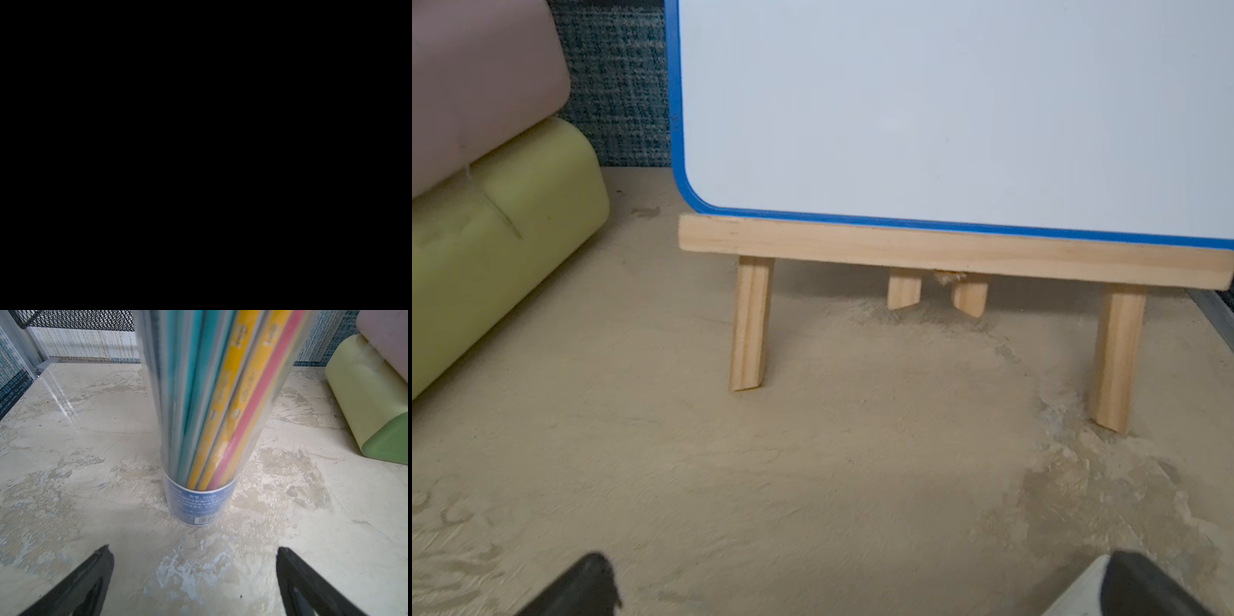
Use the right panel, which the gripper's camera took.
Query: What left/right and up/down correction puts the blue-framed whiteboard at (1050, 45) dead ahead of the jaws?
Result: The gripper is lined up with the blue-framed whiteboard at (1050, 45) once it moves 7.1 centimetres right and 8.1 centimetres up.
Query: What's the forward offset of the blue-framed whiteboard at (1050, 45) from the fingertips along the tool axis?
Result: The along-axis distance from the fingertips to the blue-framed whiteboard at (1050, 45) works out to 15.6 centimetres.
